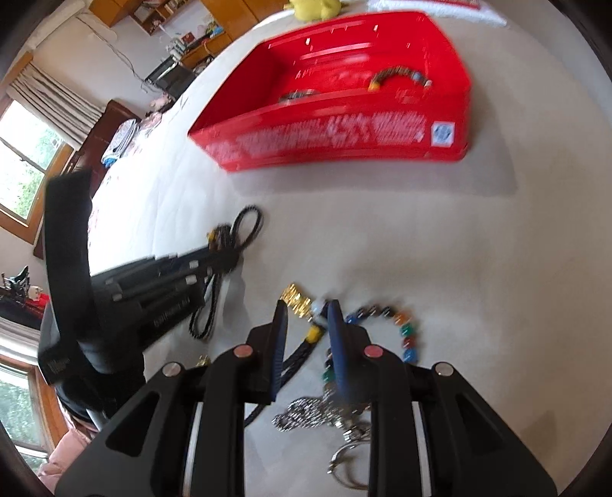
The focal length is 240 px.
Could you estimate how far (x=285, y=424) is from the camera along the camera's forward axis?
13.0cm

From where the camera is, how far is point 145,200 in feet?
1.083

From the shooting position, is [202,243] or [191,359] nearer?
[191,359]

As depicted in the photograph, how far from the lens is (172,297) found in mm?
115

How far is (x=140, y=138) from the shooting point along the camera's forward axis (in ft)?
5.114

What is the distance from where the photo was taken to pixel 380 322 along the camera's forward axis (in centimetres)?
13.5

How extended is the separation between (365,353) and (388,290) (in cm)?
7.1

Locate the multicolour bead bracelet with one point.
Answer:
(405,332)

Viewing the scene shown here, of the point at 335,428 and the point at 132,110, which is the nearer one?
the point at 335,428

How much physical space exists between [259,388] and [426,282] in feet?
0.373

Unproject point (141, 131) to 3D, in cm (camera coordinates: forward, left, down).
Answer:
(158.4, 154.8, -111.7)

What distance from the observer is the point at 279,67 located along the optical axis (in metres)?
0.292

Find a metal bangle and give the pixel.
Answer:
(298,95)

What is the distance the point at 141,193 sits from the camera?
353mm

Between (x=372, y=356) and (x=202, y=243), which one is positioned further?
(x=202, y=243)

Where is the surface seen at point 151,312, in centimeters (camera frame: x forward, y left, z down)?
(10.2, 8.2, 3.3)

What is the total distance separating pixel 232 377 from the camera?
0.206 feet

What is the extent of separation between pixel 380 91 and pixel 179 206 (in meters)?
0.261

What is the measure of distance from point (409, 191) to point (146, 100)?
3.123 meters
